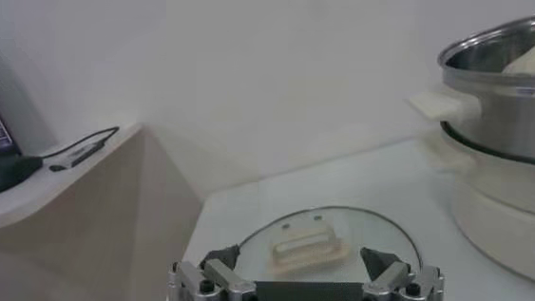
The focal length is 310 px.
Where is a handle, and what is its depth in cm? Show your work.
Pixel: (445, 104)
Edges: (409, 101), (480, 104)
Apparent size = √((480 - 409)² + (104 - 101)²) = 71 px
Real size ≈ 7.2 cm
Distance = focal length × real size / apparent size = 310 × 7.2 / 71 = 31.4 cm
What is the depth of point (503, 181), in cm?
29.1
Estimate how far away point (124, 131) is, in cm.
59.8
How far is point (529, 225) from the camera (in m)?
0.291
